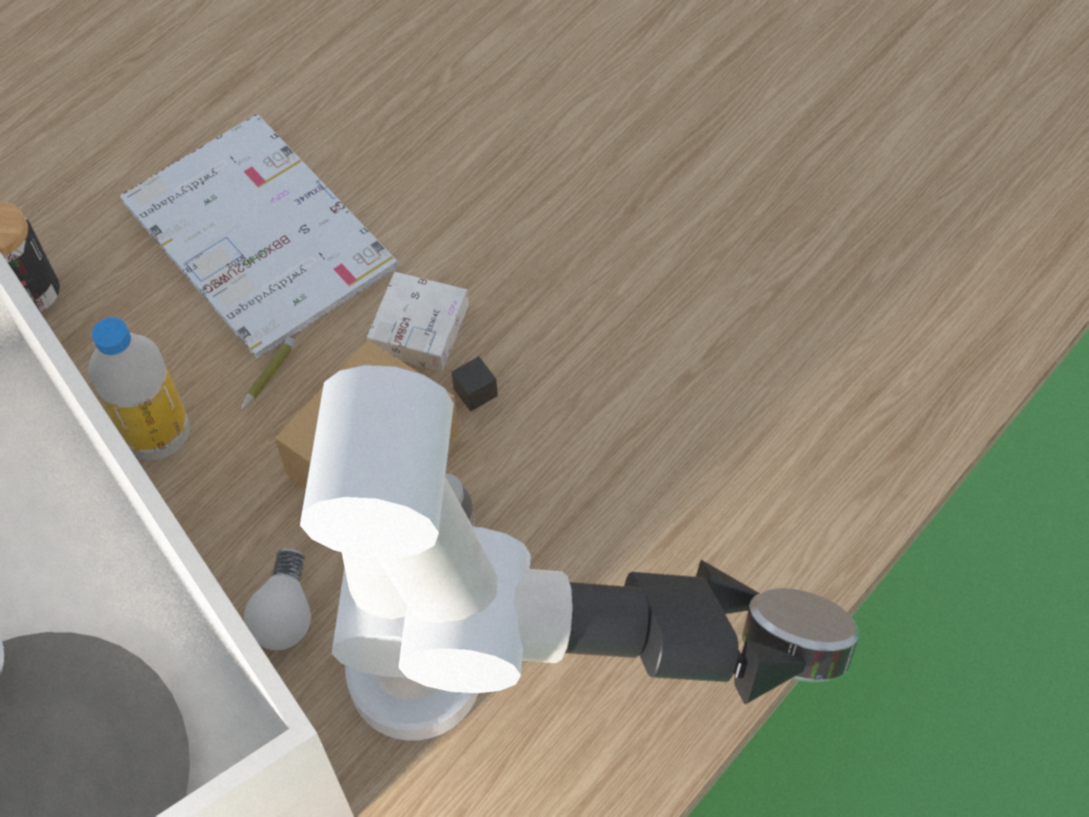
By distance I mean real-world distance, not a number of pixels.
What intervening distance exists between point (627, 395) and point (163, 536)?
0.481 meters

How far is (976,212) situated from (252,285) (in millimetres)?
729

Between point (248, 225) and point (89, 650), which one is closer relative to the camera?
point (89, 650)

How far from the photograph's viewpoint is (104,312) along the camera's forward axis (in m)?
1.510

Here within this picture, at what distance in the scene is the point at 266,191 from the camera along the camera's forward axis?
1570 millimetres

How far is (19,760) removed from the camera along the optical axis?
1277 mm

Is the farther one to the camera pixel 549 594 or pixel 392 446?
pixel 549 594

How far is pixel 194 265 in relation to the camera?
1.524 meters

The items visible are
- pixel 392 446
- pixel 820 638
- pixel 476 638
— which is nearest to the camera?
pixel 392 446

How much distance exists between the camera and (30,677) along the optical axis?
1307 millimetres

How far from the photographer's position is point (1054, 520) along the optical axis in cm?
238.1

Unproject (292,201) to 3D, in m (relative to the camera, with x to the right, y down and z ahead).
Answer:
(-0.256, -0.210, 1.562)

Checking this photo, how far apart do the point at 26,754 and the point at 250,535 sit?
0.263m

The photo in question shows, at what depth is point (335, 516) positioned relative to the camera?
942mm

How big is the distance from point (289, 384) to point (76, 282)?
0.253m

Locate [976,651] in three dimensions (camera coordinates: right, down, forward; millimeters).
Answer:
(640, 359, 2275)

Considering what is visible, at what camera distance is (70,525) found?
1.390 metres
